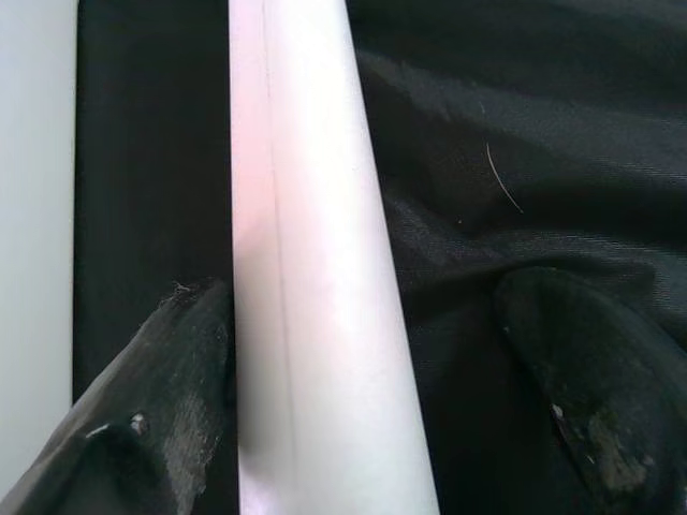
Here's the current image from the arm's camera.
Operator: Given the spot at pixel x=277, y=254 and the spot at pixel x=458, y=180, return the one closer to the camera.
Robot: The spot at pixel x=277, y=254
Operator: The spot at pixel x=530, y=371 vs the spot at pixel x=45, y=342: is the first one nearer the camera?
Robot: Yes
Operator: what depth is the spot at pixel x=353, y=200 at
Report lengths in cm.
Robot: 9 centimeters
